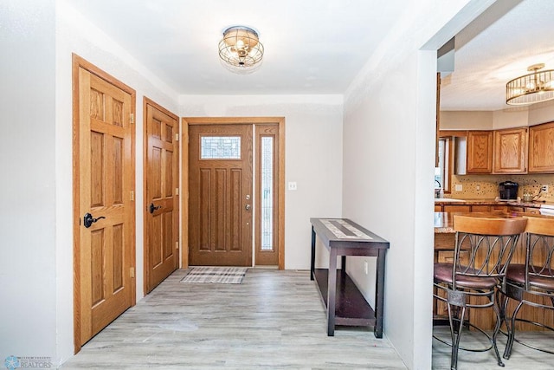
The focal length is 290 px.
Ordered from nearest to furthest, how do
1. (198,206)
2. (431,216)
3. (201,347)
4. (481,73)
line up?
1. (431,216)
2. (201,347)
3. (481,73)
4. (198,206)

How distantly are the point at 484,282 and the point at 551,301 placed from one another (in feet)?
2.92

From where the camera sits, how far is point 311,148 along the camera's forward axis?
12.7 feet

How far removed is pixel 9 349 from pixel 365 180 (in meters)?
2.95

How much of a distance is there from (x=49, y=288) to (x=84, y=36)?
1735 millimetres

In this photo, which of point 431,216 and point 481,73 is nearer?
point 431,216

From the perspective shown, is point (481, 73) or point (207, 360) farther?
point (481, 73)

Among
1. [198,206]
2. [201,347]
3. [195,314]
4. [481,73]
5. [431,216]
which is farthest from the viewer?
[198,206]

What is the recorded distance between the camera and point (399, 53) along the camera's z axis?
2047 millimetres

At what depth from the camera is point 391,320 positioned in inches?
85.6

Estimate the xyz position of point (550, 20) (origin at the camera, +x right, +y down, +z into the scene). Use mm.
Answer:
(1962, -1181, 2064)

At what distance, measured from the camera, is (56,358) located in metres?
1.82

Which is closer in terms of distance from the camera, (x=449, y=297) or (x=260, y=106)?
(x=449, y=297)

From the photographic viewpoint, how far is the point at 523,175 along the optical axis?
4.75 metres

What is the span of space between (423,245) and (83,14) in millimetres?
2761

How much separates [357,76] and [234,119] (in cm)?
167

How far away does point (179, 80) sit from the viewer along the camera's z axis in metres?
3.30

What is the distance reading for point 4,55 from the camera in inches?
70.2

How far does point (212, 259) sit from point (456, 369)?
3019 millimetres

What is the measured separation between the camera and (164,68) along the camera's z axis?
2982mm

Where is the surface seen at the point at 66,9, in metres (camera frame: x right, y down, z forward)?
(-1.38, -1.15, 1.88)

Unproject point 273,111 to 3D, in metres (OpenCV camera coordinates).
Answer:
(-0.05, -0.99, 3.86)

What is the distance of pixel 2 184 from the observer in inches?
70.5
